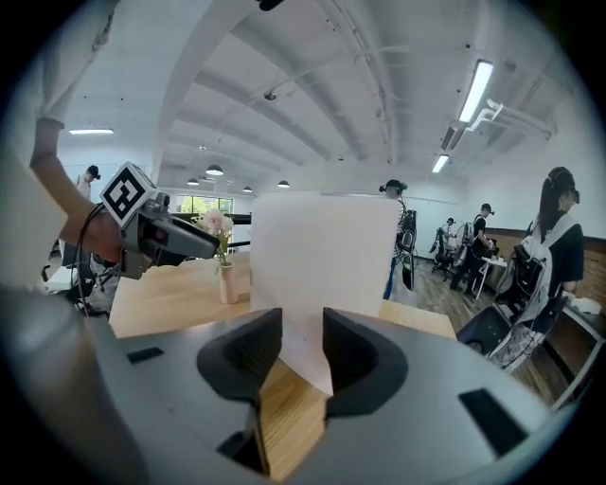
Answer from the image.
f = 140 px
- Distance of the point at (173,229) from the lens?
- 15.8 centimetres
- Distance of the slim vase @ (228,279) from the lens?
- 40.8 centimetres
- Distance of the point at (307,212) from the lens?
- 18.8 centimetres
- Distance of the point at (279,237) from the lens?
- 22.4 centimetres
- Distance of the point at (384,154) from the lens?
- 435.9 centimetres
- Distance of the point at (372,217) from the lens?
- 13.4 centimetres
